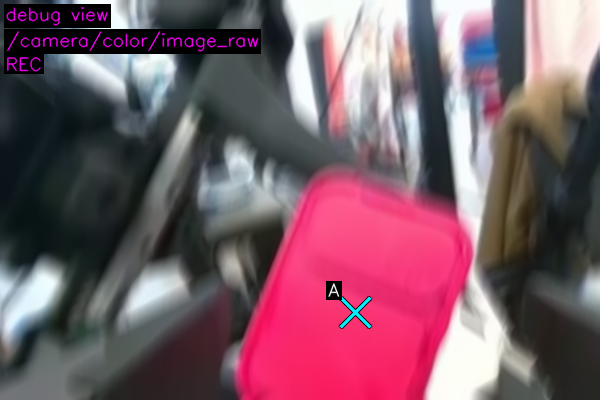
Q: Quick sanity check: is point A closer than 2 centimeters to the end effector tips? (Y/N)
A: Y
